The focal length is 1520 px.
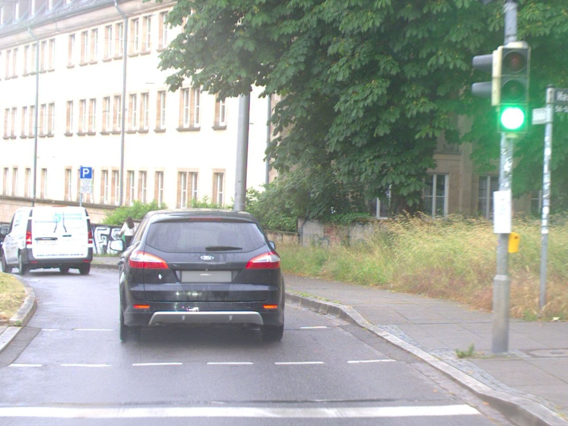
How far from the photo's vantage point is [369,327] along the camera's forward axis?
1901 cm

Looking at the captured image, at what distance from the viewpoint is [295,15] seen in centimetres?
3477

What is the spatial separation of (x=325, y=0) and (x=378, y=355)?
1834 centimetres

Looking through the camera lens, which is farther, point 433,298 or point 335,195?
point 335,195

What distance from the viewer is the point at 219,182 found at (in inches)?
2668

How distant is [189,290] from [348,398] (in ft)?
12.2

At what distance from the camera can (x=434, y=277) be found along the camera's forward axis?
24.6 metres

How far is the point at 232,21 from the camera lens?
35.2 metres

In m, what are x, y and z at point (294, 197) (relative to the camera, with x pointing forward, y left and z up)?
(53.18, -0.38, 0.52)

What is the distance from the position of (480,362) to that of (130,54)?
66.8m

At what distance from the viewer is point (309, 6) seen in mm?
34809

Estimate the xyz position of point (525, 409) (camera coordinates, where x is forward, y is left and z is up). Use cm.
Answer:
(1056, -169, -137)

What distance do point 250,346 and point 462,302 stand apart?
258 inches

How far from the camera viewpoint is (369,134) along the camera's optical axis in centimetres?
3374

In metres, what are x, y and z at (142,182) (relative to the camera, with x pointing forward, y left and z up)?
(77.80, 7.22, 1.53)

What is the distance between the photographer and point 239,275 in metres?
15.7

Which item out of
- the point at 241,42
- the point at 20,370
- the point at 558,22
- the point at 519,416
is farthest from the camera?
the point at 241,42

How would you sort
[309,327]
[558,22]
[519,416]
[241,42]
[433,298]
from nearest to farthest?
1. [519,416]
2. [309,327]
3. [433,298]
4. [558,22]
5. [241,42]

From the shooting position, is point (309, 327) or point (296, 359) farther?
point (309, 327)

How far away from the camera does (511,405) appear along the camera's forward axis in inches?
439

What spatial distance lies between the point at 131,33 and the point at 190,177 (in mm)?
12124

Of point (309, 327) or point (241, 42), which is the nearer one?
point (309, 327)

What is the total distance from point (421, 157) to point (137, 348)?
17633mm
